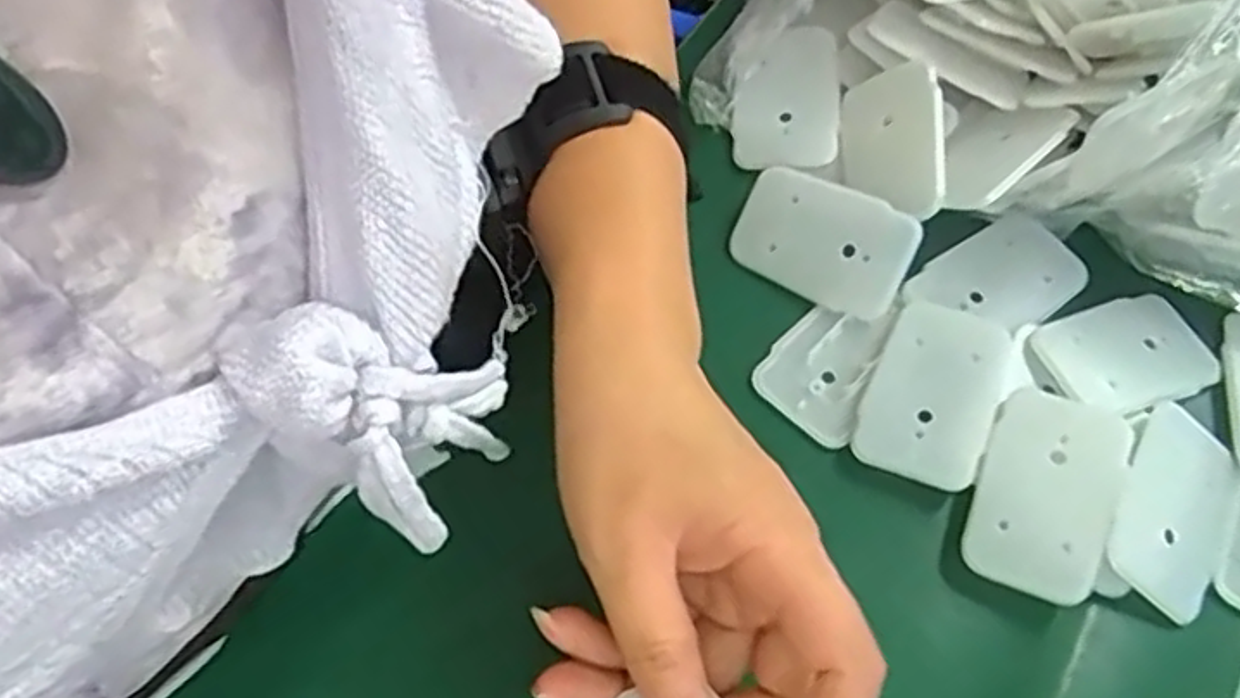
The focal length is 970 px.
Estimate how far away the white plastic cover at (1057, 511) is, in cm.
32.5
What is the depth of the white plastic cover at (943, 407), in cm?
34.9
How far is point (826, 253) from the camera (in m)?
0.371
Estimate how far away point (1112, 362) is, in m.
0.349
